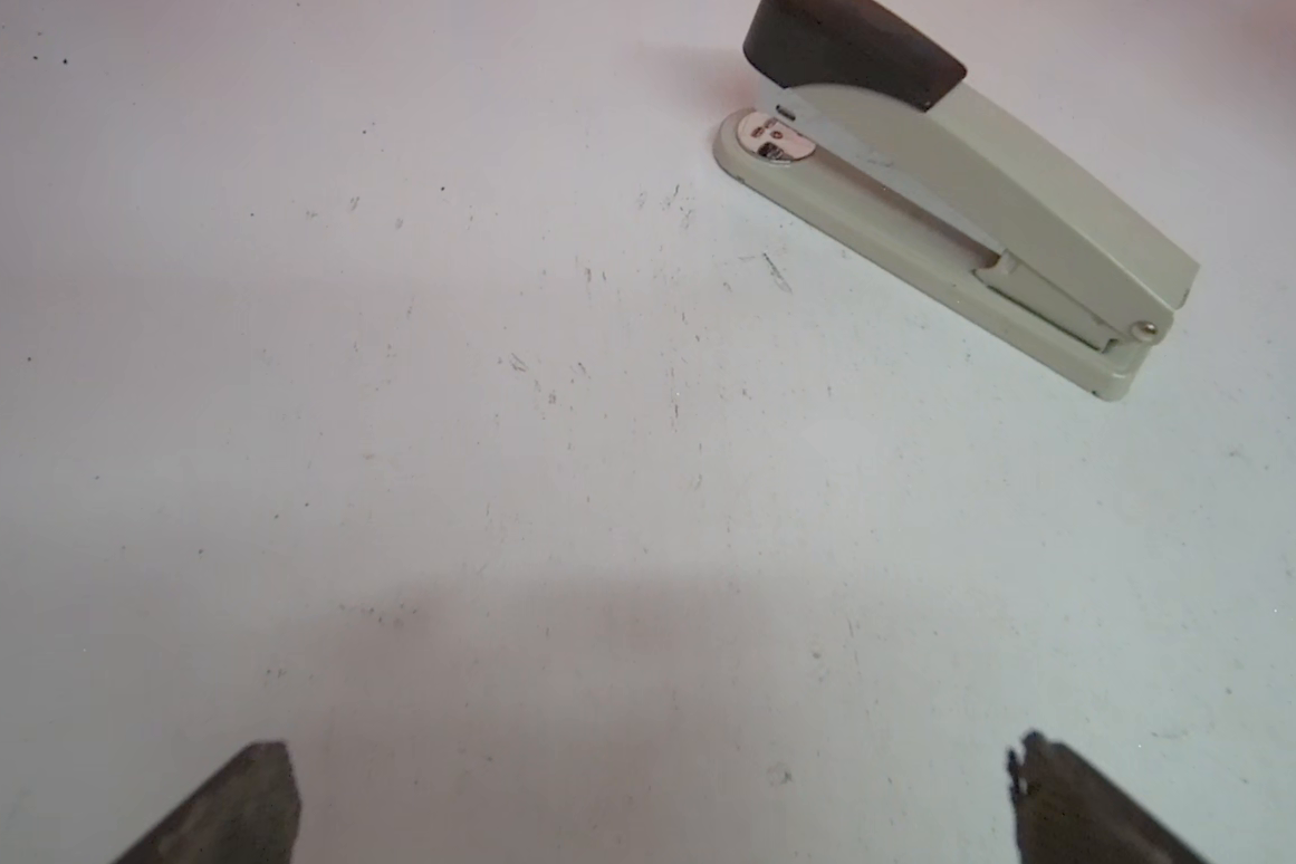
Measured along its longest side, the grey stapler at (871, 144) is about 13.8 centimetres.
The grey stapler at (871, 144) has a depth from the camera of 22.3 centimetres.
